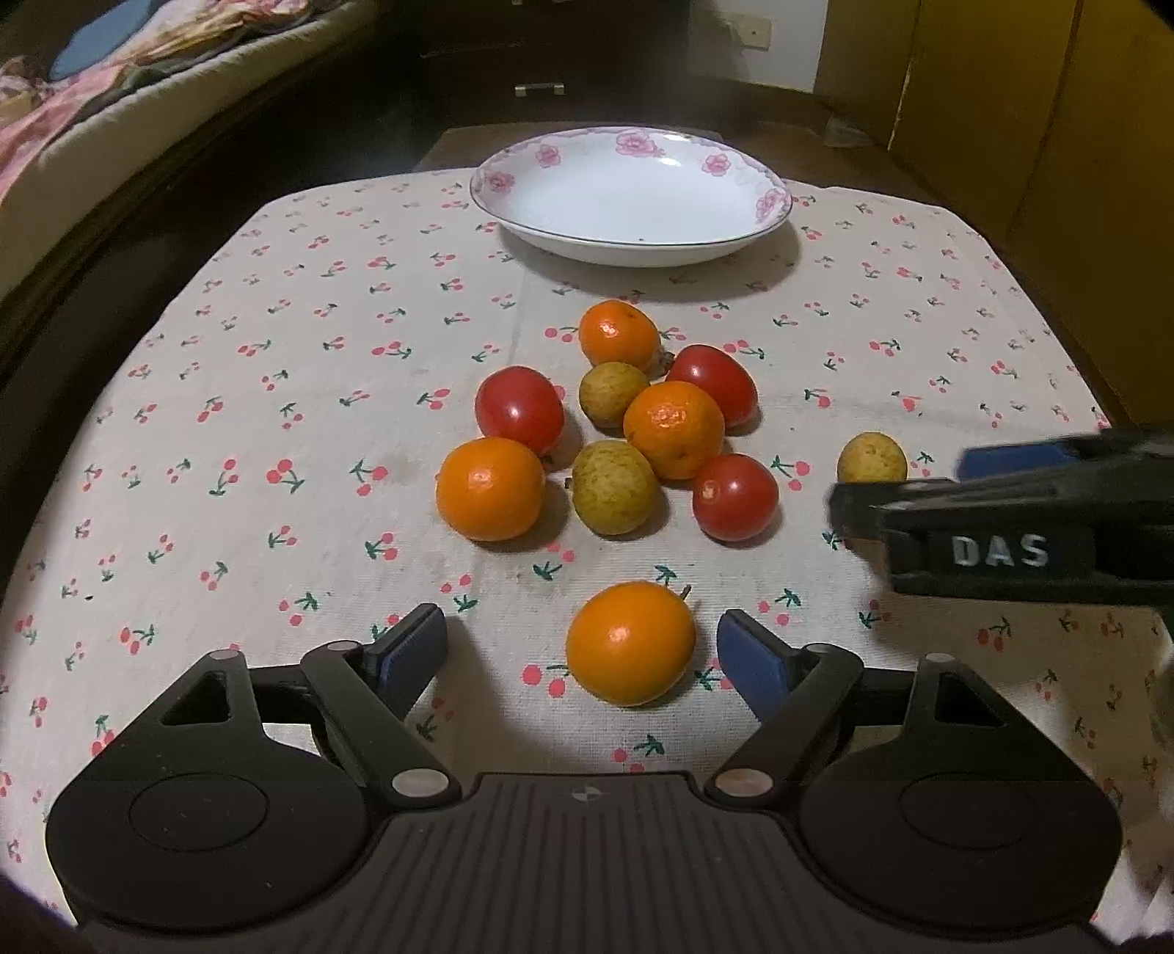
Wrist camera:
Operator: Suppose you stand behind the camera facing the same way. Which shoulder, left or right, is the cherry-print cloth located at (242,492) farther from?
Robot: right
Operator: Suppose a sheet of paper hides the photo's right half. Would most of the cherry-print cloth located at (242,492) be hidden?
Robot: no
